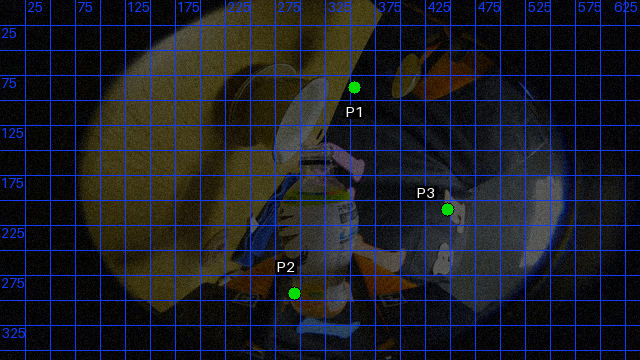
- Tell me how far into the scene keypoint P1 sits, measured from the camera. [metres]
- 0.729 m
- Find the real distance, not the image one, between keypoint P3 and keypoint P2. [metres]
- 1.277 m
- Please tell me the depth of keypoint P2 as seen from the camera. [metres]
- 0.116 m
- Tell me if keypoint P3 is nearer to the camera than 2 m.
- yes
